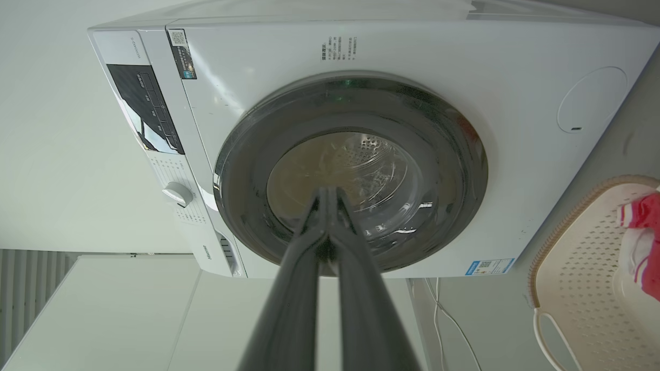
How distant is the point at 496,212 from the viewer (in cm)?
57.3

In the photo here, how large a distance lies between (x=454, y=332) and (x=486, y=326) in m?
0.276

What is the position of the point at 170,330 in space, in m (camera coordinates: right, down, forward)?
(-0.838, 0.761, 1.368)

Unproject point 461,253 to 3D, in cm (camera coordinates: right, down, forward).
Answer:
(32.0, 16.5, 65.8)

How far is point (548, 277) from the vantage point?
476 mm

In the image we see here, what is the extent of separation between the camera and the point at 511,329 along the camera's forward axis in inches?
30.00

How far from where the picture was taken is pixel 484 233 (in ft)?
2.020

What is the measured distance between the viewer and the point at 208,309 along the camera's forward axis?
1.446 meters

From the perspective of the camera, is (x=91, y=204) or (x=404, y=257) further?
(x=91, y=204)

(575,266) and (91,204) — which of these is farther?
(91,204)

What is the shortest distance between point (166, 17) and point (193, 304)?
1512 millimetres

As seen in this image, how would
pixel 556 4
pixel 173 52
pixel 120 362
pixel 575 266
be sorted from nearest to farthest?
pixel 173 52 < pixel 575 266 < pixel 556 4 < pixel 120 362

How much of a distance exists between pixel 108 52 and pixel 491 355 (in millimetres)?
1230

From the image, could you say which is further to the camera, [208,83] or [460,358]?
[460,358]

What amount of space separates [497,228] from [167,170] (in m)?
0.709

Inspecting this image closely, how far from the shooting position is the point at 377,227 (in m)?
0.624

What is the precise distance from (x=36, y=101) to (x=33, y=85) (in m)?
0.072

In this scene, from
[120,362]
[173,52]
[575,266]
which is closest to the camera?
[173,52]

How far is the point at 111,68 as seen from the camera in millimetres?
385

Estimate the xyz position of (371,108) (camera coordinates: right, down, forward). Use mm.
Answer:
(58, -109, 372)

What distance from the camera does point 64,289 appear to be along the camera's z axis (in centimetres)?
158.3

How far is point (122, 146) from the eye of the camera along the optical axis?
1.170 metres

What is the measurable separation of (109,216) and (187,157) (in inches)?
56.52
